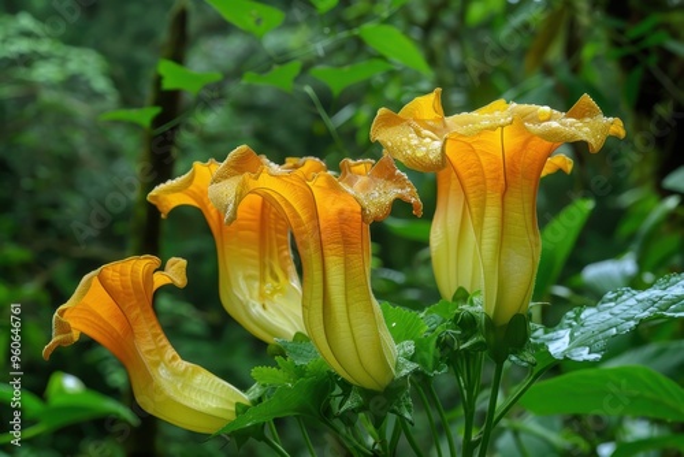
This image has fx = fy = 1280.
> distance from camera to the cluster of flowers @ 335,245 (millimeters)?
604mm
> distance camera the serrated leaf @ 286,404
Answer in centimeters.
60.2cm
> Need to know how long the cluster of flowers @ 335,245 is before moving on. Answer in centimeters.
30.3cm
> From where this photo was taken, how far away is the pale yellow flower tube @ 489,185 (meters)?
0.626m
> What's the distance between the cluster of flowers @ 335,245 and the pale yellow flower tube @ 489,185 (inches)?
3.3in
